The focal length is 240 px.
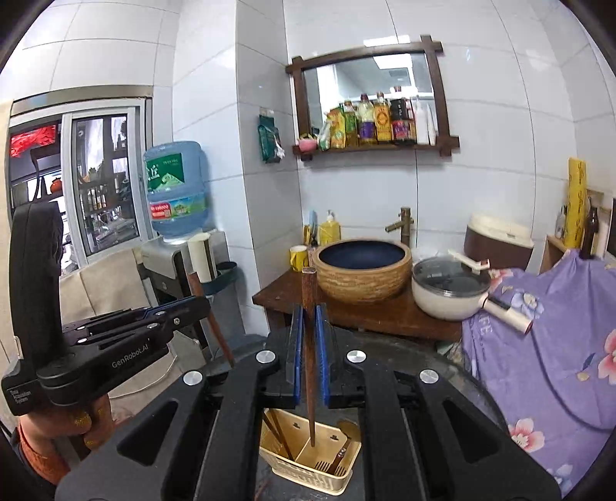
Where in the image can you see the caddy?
(312,466)

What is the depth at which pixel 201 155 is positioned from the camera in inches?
36.88

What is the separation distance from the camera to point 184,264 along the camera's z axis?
819 millimetres

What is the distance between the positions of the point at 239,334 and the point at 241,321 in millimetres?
70

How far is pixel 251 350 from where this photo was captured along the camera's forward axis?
0.630 meters

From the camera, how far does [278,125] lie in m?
1.009

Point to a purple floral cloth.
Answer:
(547, 347)

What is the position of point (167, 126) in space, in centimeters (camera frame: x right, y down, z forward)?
(-74.4, -64.4, 96.8)

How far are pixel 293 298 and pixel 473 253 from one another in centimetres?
72.0

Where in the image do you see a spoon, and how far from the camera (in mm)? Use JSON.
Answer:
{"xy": [349, 432], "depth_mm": 213}

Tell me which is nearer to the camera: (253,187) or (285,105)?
(253,187)

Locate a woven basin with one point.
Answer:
(362,270)

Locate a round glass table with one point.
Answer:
(458, 378)

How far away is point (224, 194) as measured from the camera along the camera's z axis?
936 mm

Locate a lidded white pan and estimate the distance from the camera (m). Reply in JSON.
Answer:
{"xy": [451, 293], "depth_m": 0.585}

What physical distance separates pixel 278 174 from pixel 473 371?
1.090 metres

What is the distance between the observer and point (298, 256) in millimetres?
1134

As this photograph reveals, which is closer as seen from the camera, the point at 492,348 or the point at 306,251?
the point at 492,348

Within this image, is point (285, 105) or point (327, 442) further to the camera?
point (285, 105)

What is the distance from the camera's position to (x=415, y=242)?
1027mm

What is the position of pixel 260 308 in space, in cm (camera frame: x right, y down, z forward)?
(-22.1, 27.3, 105.3)

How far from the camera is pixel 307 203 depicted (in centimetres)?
123.1

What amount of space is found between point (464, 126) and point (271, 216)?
37.74 inches
